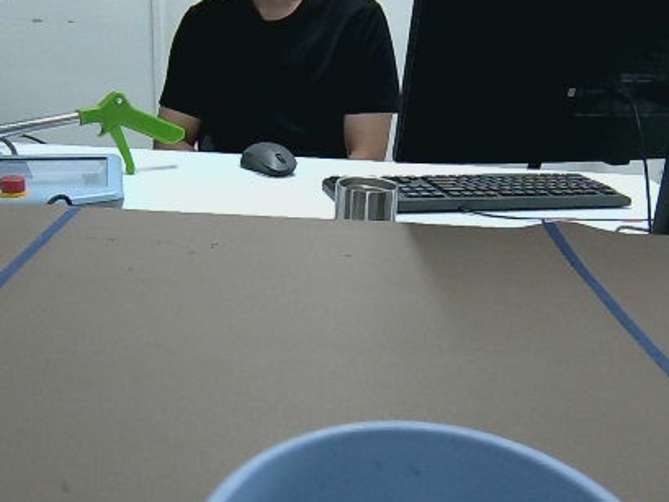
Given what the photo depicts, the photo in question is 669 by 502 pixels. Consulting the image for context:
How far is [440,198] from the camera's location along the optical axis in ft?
3.480

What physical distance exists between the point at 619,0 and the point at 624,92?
0.090m

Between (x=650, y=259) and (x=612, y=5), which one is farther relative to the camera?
(x=612, y=5)

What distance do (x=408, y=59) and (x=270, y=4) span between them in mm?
920

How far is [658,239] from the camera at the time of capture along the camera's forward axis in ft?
2.126

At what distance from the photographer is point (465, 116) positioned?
0.711m

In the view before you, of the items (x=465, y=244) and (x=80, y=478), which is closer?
(x=80, y=478)

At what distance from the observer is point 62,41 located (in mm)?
2430

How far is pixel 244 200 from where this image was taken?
3.453ft

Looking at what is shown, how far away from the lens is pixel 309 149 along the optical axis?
1535mm

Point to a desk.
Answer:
[210,190]

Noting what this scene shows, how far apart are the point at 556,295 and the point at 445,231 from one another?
5.56 inches

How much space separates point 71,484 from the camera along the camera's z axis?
29.4 centimetres

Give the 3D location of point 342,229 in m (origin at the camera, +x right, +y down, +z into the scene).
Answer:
(0.007, -0.017, 0.622)

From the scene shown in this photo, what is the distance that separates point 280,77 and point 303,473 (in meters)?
1.424

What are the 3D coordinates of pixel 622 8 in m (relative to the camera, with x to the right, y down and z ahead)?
(0.270, -0.227, 0.724)

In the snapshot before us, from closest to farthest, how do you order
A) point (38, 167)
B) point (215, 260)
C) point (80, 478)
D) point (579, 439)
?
1. point (80, 478)
2. point (579, 439)
3. point (215, 260)
4. point (38, 167)

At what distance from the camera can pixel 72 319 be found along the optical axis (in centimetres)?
43.6
